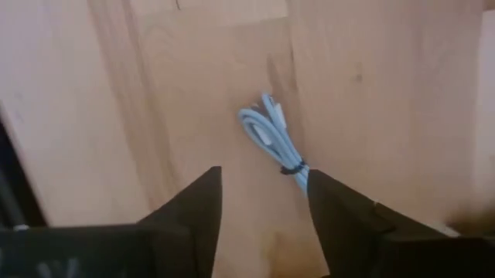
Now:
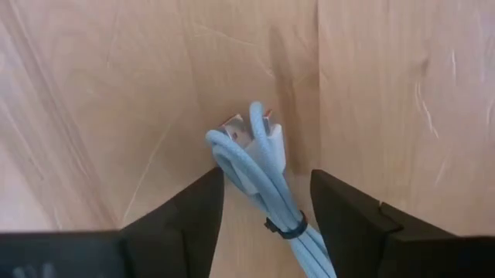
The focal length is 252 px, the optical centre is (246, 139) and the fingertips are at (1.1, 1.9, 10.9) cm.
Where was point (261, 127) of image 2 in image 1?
[269, 103]
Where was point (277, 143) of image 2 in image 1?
[279, 113]
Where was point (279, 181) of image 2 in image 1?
[284, 135]
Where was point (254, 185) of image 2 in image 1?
[269, 139]
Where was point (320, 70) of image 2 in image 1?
[297, 81]
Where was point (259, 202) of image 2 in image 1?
[273, 150]
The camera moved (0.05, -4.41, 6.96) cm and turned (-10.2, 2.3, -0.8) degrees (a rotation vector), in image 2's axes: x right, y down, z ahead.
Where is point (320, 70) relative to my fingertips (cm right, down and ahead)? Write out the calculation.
Match in image 1: (297, 81)
Lens distortion: small
With the camera's turn undone = (297, 81) rotated by (10.2, -2.3, 0.8) degrees = (290, 33)
Disparity in y = 33 - 70 = -37 px
Pixels from centre = 33 - 139 = -106 px
Depth = (focal length · move down - pixels from centre · move ahead) / disparity = (252 · (-4.41) - (-106) · 6.96) / (-37) = (-1111.32 - (-737.76)) / (-37) = -373.56 / (-37) = 10.1 cm
Right of the camera = (x - centre x) · depth / focal length = (320 - 246) · 10.1 / 252 = 3.0 cm
Down from the camera = (y - centre y) · depth / focal length = (70 - 139) · 10.1 / 252 = -2.8 cm
From the fingertips = (right, down, depth) - fingertips = (3.0, -2.8, 10.1) - (1.1, 1.9, 10.9) = (1.9, -4.7, -0.8) cm
Between the fingers? no
